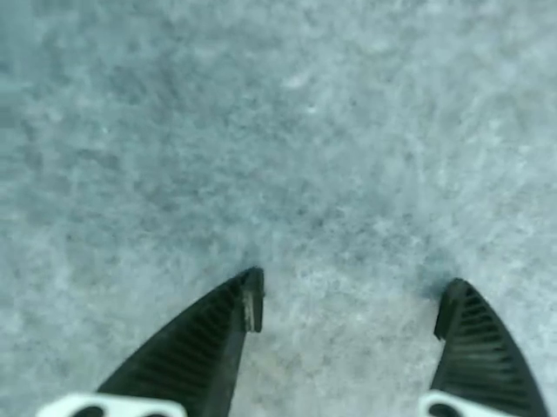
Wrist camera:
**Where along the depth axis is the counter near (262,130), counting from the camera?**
roughly 9.8 cm

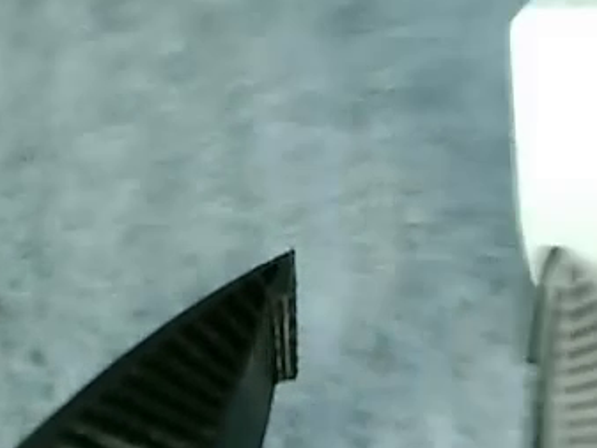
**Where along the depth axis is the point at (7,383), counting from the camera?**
roughly 17.3 cm

